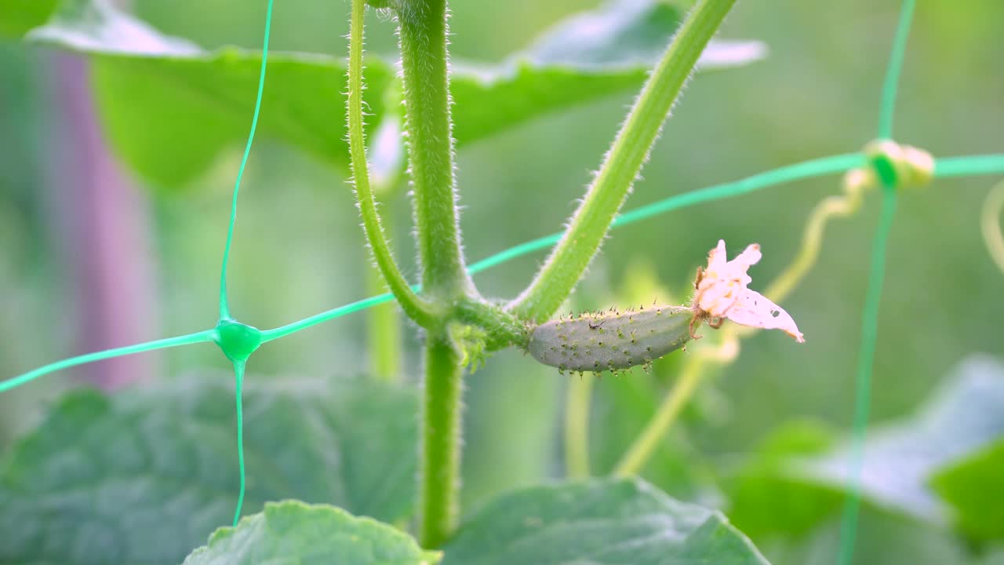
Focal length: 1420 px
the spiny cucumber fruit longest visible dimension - 1.3 in
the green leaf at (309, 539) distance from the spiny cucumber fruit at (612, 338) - 2.7 in
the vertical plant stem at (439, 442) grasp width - 0.3 in
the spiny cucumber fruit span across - 0.5 in
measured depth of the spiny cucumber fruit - 10.9 in
